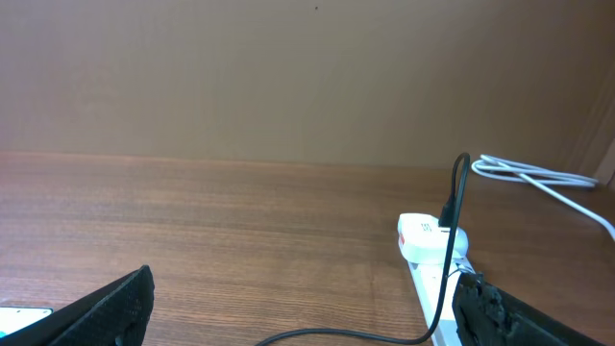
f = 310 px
**Suppose a toss meant for the white adapter located at (424, 236) hit the phone located at (17, 317) instead. Did it go wide to the right or left of the target, as seen by the camera? Return JSON.**
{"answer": "left"}

**To nudge the phone located at (17, 317) with the gripper, which way should the gripper head, right or left, from the camera's view? Return JSON.**
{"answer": "left"}

**Trimming the picture strip by strip from its top, does the phone located at (17, 317) survive longer than the white adapter located at (424, 236)? Return JSON.**
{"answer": "yes"}

